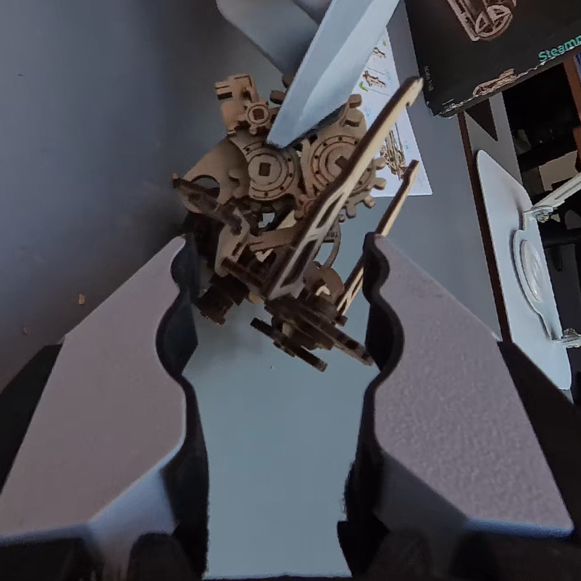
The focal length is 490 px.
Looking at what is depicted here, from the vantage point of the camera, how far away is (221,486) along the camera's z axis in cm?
16.4

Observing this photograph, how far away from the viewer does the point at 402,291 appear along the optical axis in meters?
0.11

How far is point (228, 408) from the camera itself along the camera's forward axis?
17.3 cm

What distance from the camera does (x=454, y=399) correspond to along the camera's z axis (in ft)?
0.27

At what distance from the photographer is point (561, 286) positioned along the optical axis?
1.28 m

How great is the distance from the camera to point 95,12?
0.550 feet
